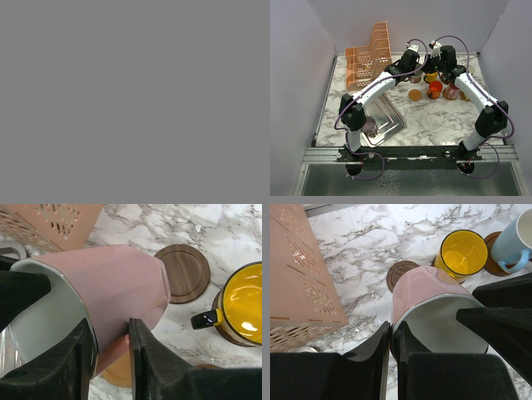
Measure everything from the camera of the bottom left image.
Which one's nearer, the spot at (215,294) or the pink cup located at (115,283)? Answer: pink cup located at (115,283)
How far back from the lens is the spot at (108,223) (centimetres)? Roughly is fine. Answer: 42
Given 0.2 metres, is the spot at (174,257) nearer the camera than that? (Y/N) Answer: N
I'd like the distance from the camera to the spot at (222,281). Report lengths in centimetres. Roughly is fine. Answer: 37
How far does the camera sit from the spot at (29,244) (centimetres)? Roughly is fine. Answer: 43
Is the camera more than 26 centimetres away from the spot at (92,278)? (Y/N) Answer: N
